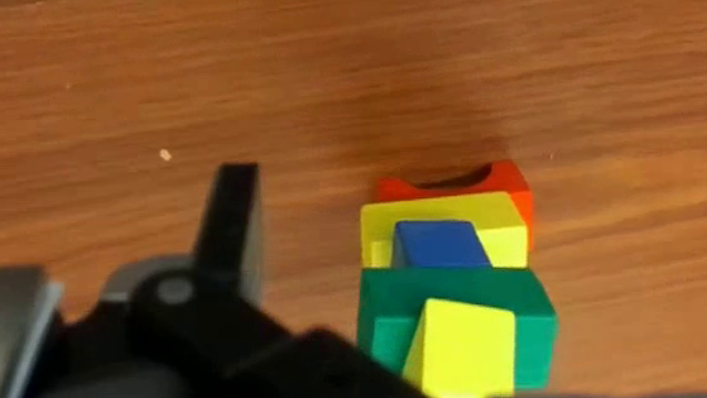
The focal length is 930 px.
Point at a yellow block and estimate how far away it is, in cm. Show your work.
Position in the image: (463, 346)
Endpoints: (411, 347), (514, 365)
Size in the image = √((514 − 411)² + (365 − 347)²) = 105 px
Actual size ≈ 3.2 cm
Distance = focal length × actual size ÷ size in the image = 930 × 3.2 ÷ 105 = 28.3 cm
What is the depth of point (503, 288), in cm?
29.9
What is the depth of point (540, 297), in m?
0.30
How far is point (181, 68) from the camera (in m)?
0.36
